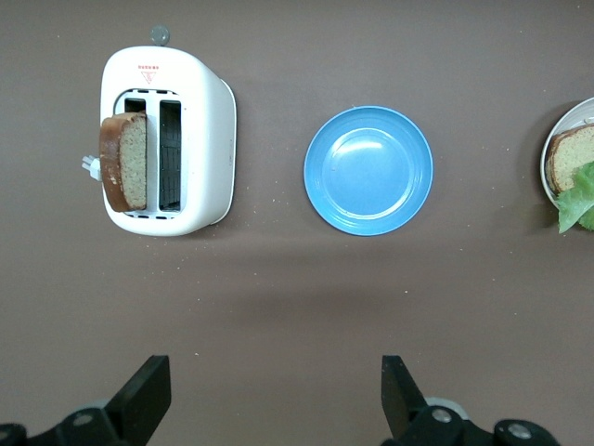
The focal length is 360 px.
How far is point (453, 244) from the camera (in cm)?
59.5
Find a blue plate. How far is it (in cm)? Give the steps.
Position in the image: (368, 174)
Edge pixels: (368, 106), (368, 235)
Apparent size = 235 − 106 = 129 px
Real size ≈ 19.8 cm
Distance from the camera = focal length × real size / apparent size = 360 × 19.8 / 129 = 55.3 cm
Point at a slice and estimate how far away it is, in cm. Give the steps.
Position in the image: (122, 137)
Edge pixels: (122, 113), (122, 211)
Apparent size = 211 − 113 = 98 px
Real size ≈ 10.1 cm
Distance from the camera = focal length × real size / apparent size = 360 × 10.1 / 98 = 37.1 cm
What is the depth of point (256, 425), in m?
0.653
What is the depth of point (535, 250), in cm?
59.4
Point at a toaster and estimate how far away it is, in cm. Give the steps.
Position in the image: (188, 106)
Edge pixels: (168, 47), (168, 235)
Apparent size = 235 − 47 = 188 px
Real size ≈ 21.8 cm
Distance from the camera = focal length × real size / apparent size = 360 × 21.8 / 188 = 41.7 cm
